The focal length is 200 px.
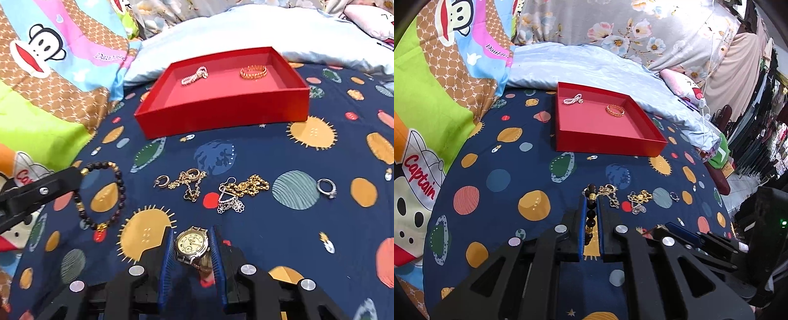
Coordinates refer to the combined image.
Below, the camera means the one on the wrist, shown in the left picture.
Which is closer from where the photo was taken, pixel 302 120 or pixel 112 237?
pixel 112 237

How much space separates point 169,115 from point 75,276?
24.1 centimetres

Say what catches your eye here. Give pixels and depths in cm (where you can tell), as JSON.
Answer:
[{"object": "gold-faced watch", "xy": [193, 245], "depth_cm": 11.5}, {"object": "red tray", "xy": [223, 110], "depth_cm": 25.2}, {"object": "gold bracelet", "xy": [254, 72]}, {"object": "silver ring", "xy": [327, 189]}, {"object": "dark bead bracelet", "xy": [102, 193]}, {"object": "pearl bracelet", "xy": [194, 75]}]

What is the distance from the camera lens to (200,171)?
23.2 centimetres

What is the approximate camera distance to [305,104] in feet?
0.730

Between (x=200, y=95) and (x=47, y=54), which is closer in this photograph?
(x=200, y=95)

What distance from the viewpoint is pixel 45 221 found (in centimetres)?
25.1

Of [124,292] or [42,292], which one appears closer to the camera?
[124,292]

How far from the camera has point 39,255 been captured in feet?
0.664

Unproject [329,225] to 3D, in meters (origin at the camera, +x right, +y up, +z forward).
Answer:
(0.121, -0.055, 0.143)

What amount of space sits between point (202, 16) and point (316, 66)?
0.937 metres

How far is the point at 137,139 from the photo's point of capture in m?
0.320

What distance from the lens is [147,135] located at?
11.78 inches

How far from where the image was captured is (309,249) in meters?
0.136

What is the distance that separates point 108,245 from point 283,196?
19.5 cm

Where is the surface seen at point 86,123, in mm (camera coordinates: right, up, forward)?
(-258, 93, 410)

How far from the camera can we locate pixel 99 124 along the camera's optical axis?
43.5 centimetres

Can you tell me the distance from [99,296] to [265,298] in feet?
0.217
